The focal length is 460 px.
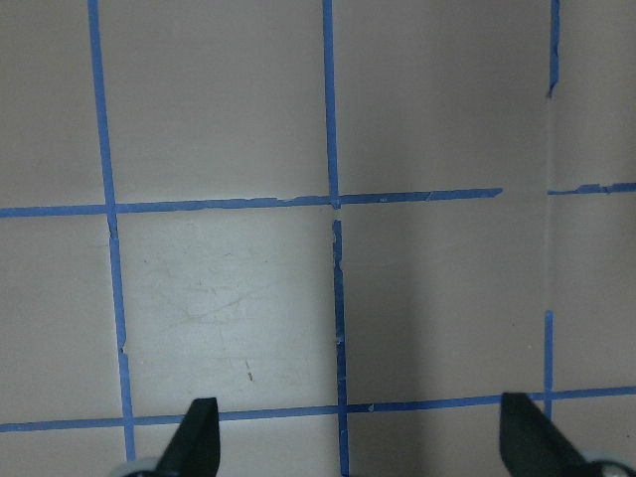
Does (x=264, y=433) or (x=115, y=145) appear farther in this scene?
(x=264, y=433)

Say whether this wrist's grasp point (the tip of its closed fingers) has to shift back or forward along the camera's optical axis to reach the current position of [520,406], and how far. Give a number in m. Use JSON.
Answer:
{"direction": "back", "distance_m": 0.027}

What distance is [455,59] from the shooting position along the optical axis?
493 millimetres

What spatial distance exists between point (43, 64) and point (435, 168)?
0.426 meters

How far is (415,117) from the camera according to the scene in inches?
19.59

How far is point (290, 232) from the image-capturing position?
505 mm

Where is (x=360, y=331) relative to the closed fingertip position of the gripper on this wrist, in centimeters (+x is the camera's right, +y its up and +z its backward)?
(3.2, -4.5, -36.0)

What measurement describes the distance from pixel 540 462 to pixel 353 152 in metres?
0.410

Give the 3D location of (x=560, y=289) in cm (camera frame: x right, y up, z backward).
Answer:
(27.5, -5.6, -52.7)

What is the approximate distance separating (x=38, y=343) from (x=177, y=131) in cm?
27.8

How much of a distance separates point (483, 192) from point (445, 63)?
0.145 metres

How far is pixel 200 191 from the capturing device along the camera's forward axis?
49.6cm

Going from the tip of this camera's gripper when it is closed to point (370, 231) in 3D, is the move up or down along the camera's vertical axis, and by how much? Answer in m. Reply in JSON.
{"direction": "up", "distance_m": 0.068}

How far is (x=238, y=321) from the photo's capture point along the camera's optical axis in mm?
513

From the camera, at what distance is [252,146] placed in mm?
493

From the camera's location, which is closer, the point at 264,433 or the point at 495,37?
the point at 495,37

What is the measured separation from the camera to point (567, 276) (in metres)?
0.525

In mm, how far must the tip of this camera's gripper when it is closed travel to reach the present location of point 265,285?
357

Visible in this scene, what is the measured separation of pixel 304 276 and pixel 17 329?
12.55 inches

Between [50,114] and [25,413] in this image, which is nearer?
[50,114]

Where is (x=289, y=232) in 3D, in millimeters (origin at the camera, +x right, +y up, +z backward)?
(-34, 9, -505)

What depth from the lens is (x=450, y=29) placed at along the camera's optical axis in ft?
1.604

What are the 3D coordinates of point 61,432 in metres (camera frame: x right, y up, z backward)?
(-0.292, -0.217, -0.517)

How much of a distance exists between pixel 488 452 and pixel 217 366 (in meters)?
0.334

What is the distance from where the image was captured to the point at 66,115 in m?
0.481
